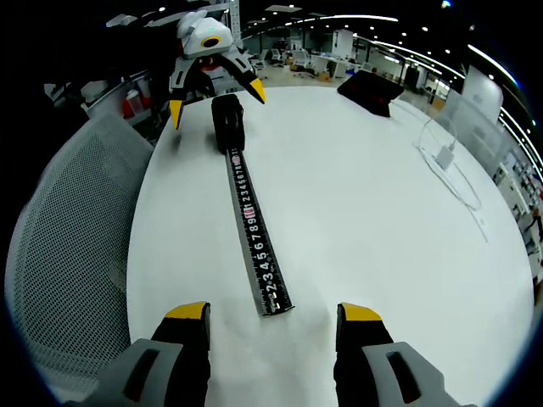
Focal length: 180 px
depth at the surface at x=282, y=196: 8.3 in
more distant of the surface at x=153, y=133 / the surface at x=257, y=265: The surface at x=153, y=133
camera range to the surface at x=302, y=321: 5.2 in
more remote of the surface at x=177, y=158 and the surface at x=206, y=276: The surface at x=177, y=158
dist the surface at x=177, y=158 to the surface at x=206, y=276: 8.7 in
